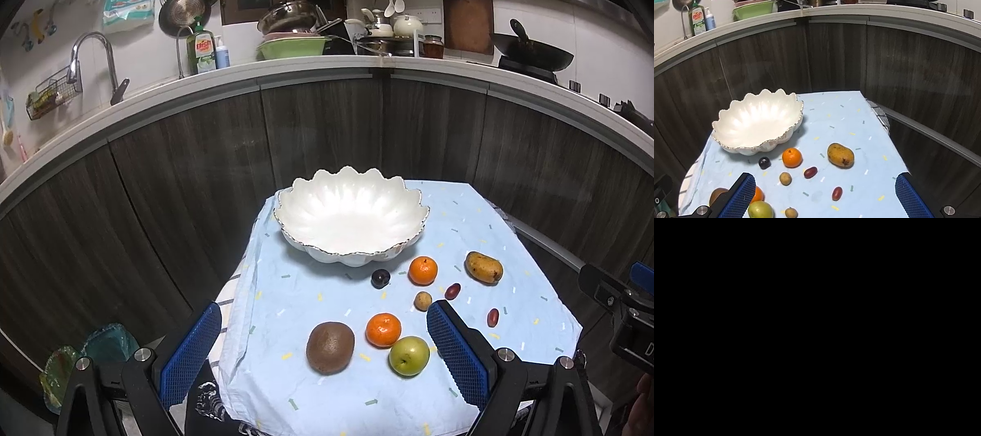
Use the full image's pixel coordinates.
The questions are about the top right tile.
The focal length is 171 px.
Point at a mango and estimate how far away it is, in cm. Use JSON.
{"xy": [840, 156], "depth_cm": 36.2}
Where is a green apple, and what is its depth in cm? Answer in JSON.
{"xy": [761, 213], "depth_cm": 25.4}
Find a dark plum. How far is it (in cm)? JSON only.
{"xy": [764, 163], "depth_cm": 38.2}
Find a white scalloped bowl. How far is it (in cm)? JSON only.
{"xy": [755, 124], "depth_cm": 52.7}
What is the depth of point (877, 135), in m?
0.445
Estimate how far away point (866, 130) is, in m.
0.469
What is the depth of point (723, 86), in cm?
63.5
